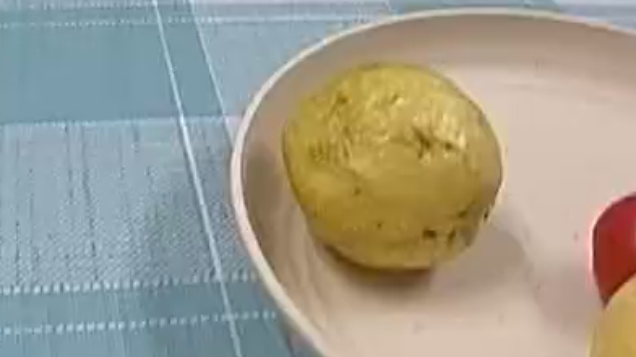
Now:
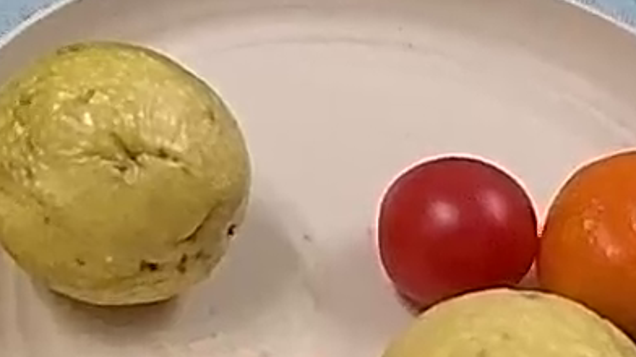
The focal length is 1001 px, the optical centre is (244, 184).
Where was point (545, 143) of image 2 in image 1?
out of view
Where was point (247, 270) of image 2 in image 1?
[483, 256]
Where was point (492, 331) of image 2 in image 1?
out of view
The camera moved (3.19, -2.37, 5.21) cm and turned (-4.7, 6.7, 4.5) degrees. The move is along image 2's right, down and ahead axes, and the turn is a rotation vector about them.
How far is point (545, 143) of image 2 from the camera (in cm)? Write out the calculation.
Same point in image 1: out of view, so can't triangulate
Estimated depth ≈ 24.6 cm
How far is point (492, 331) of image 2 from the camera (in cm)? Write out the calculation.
Same point in image 1: out of view, so can't triangulate
Estimated depth ≈ 13.8 cm
